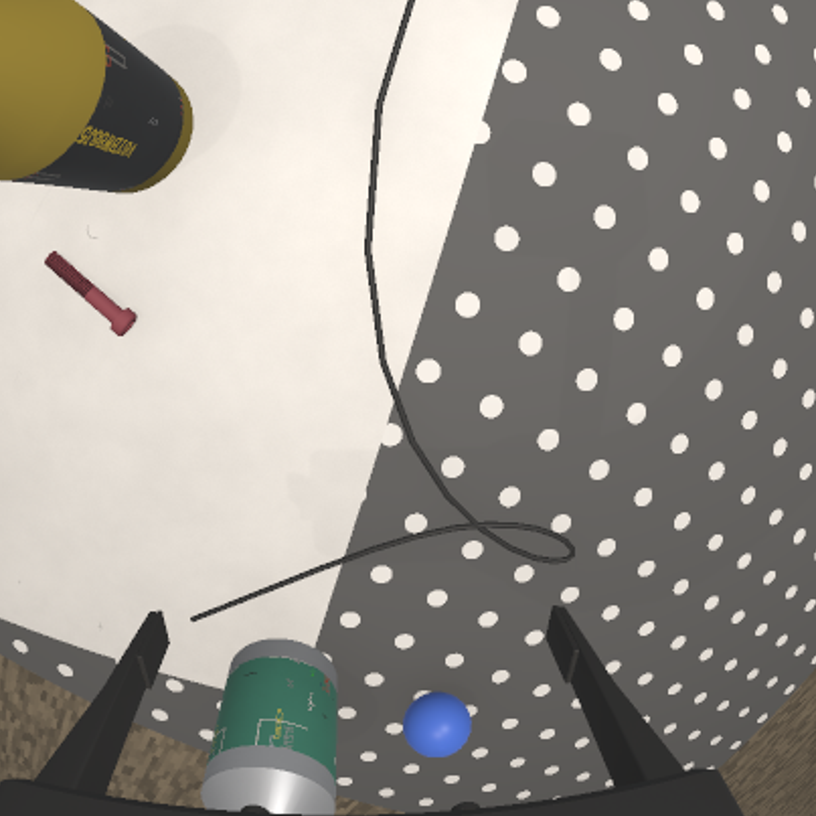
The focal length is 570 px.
> Identify whether the end effector should move up or down in the wrist image to point at the bolt at pixel (92, 294). Answer in JSON.
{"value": "up"}
> how do i move the hand so it points straight at the bottle at pixel (276, 731), left/right and up/down
(in metres) Answer in JSON. Positive means left and up.
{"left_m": 0.037, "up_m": -0.106}
> Distance from the end of the fingers to the ball, please. (in metres) Answer in JSON.
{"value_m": 0.175}
